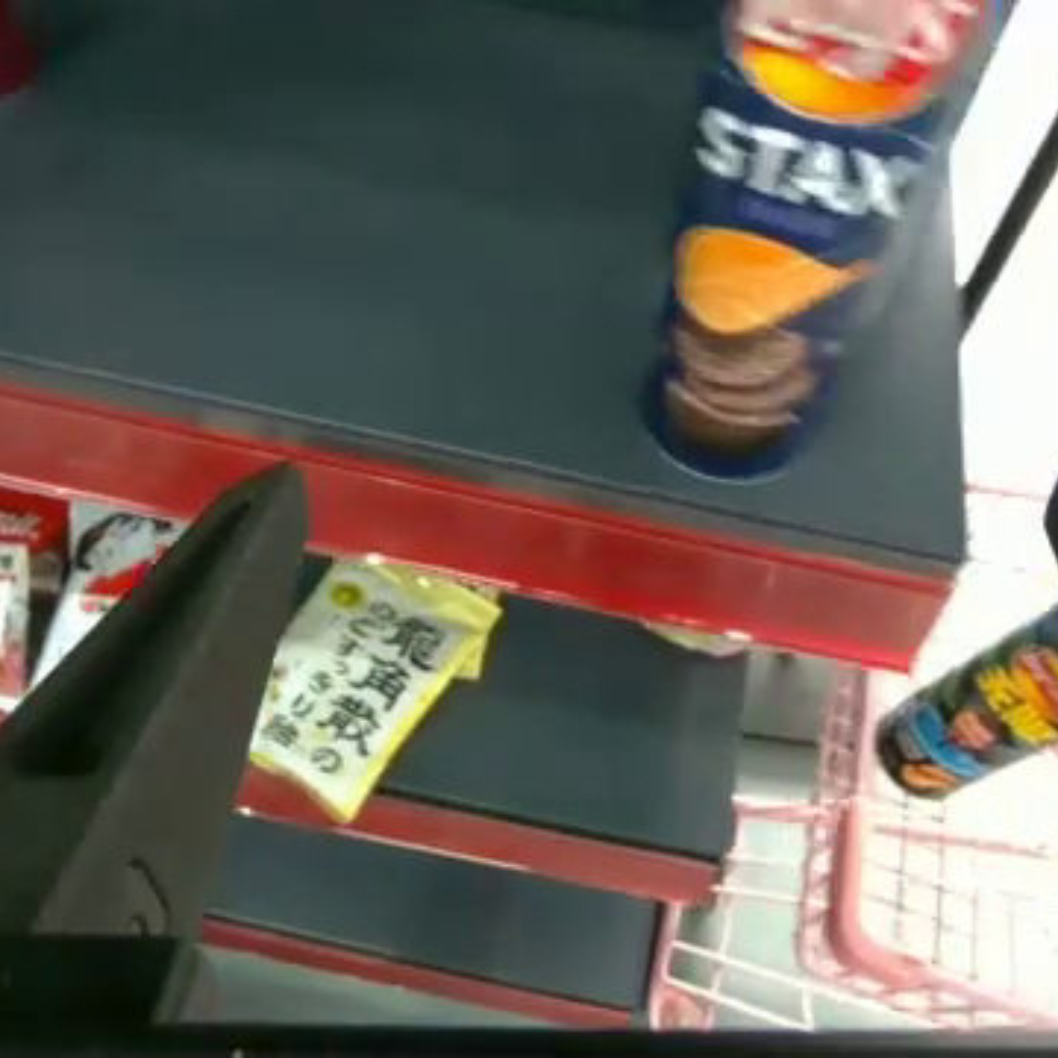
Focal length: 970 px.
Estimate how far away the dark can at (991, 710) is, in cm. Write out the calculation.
Physical size ≈ 6.1 cm
Endpoints: (963, 665), (1022, 759)
Size in pixels = sqrt((1022 - 963)^2 + (759 - 665)^2) = 111 px
Distance = focal length * physical size / size in pixels = 970 * 6.1 / 111 = 53.3 cm
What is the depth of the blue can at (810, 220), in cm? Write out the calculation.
Physical size ≈ 5.4 cm
Endpoints: (694, 170), (885, 253)
Size in pixels = sqrt((885 - 694)^2 + (253 - 170)^2) = 208 px
Distance = focal length * physical size / size in pixels = 970 * 5.4 / 208 = 25.2 cm
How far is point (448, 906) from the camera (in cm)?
103.5
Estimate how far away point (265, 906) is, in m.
1.020
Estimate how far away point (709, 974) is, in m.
1.102
